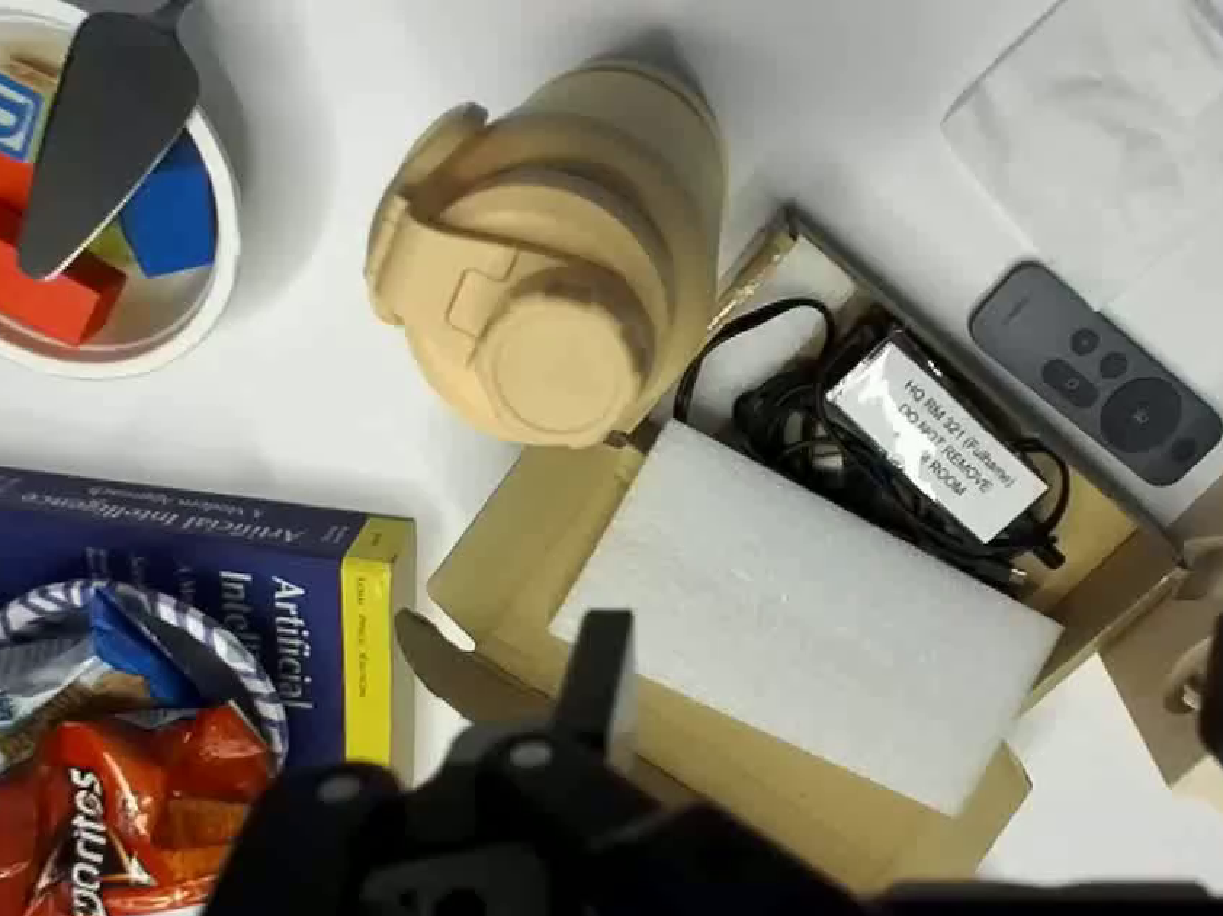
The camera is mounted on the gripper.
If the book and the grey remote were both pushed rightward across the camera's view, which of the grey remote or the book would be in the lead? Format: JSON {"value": "the grey remote"}
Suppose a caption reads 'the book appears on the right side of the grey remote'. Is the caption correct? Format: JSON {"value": "no"}
